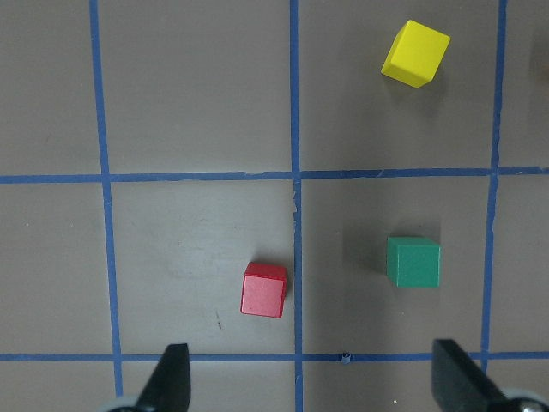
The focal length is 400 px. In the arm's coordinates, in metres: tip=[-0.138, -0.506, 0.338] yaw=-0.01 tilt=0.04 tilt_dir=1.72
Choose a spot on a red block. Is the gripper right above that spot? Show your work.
Red block: at (263, 287)
Where the gripper would land: (290, 232)
Offset right in the image ≈ -0.033 m
Offset up in the image ≈ -0.057 m
Image right, in the arm's axes = (cos(yaw), sin(yaw)) = (cos(-0.01), sin(-0.01)) = (1.000, -0.010)
Image up, in the arm's axes = (-sin(yaw), cos(yaw)) = (0.010, 1.000)
Move = offset right × image right + offset up × image up = -0.033 × (1.000, -0.010) + (-0.057) × (0.010, 1.000) = (-0.034, -0.057) m
Goal = tip + move = (-0.138, -0.506) + (-0.034, -0.057) = (-0.172, -0.563) m
Length of the move = √((-0.034)² + (-0.057)²) = 0.066 m
Lined up (within 0.02 m)? 0.066 ≥ 0.02, so no
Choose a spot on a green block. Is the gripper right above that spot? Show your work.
Green block: at (413, 257)
Where the gripper would land: (290, 232)
Offset right in the image ≈ 0.136 m
Offset up in the image ≈ -0.024 m
Image right, in the arm's axes = (cos(yaw), sin(yaw)) = (cos(-0.01), sin(-0.01)) = (1.000, -0.010)
Image up, in the arm's axes = (-sin(yaw), cos(yaw)) = (0.010, 1.000)
Move = offset right × image right + offset up × image up = 0.136 × (1.000, -0.010) + (-0.024) × (0.010, 1.000) = (0.136, -0.025) m
Goal = tip + move = (-0.138, -0.506) + (0.136, -0.025) = (-0.002, -0.531) m
Length of the move = √(0.136² + (-0.025)²) = 0.138 m
Lined up (within 0.02 m)? 0.138 ≥ 0.02, so no
